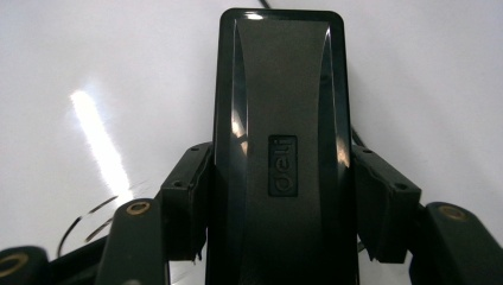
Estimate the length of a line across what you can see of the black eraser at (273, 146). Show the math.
Actual span ~ 4.2 cm
Endpoints: (214, 146), (349, 146)
Span in pixels = 349 - 214 = 135 px
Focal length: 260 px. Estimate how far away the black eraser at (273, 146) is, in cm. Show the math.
Depth = focal length * actual span / span in pixels = 260 * 4.2 / 135 = 8.1 cm
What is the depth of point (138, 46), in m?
0.13
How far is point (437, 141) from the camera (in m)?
0.13
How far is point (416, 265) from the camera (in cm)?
6.3
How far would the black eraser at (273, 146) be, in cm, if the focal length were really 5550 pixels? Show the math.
Depth = focal length * actual span / span in pixels = 5550 * 4.2 / 135 = 172.7 cm
